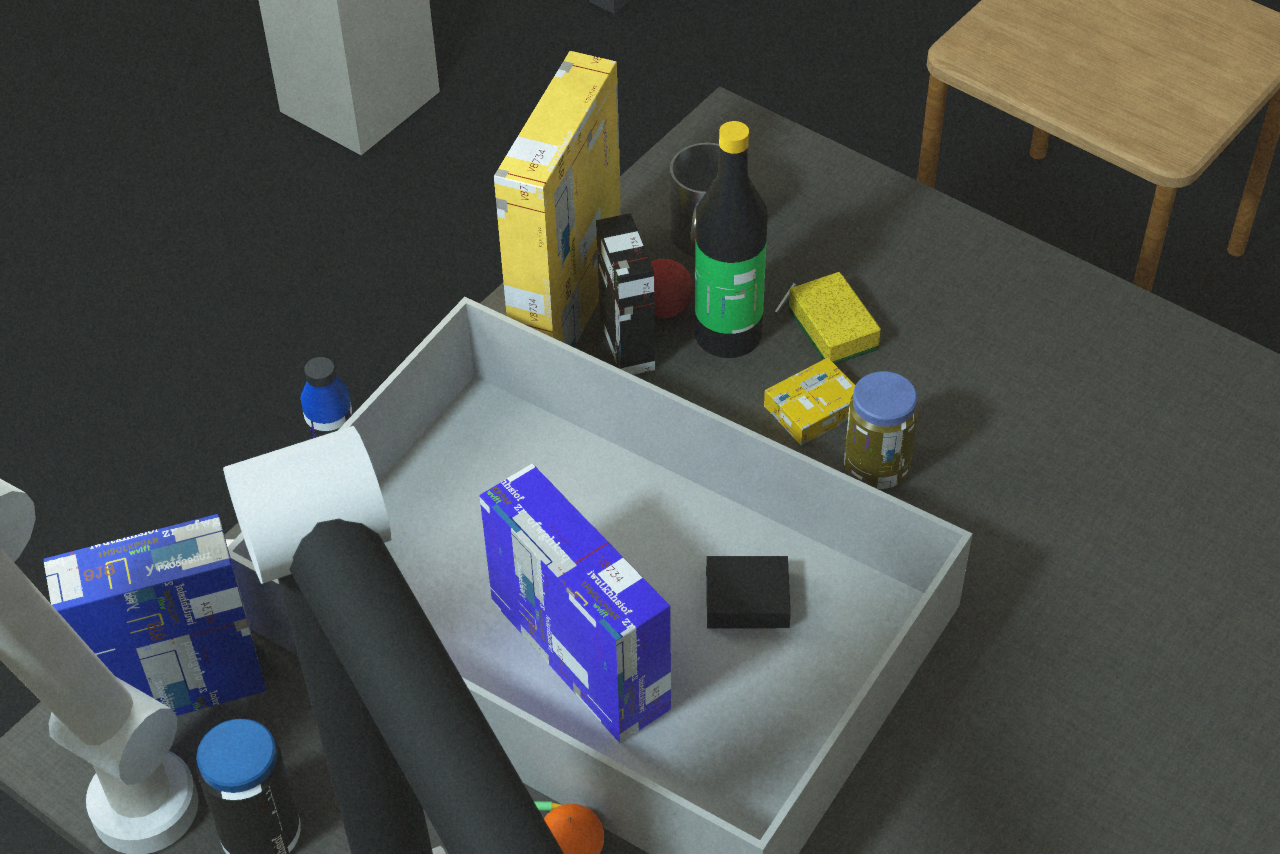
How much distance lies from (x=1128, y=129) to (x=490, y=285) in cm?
105.6

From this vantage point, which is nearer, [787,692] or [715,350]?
[787,692]

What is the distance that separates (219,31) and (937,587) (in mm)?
2297

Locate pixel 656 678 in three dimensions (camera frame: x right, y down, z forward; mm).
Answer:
(15, 236, 1921)

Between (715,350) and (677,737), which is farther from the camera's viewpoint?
(715,350)

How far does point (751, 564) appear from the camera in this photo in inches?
81.09

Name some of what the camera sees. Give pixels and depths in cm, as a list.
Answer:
- box [162,613]: 186.5 cm

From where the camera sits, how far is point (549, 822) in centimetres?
185.1

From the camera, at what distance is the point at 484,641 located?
2.036m

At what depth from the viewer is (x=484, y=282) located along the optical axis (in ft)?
10.979

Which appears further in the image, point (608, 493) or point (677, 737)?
point (608, 493)

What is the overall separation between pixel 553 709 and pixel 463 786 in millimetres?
711

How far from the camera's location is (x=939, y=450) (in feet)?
7.186

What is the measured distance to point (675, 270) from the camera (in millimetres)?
2280

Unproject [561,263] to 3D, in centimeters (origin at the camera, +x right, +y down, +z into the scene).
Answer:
(-8.3, -17.3, 216.3)

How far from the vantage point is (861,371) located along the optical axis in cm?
226.5

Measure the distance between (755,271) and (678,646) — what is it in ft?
1.394

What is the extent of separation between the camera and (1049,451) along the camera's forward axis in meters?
2.187
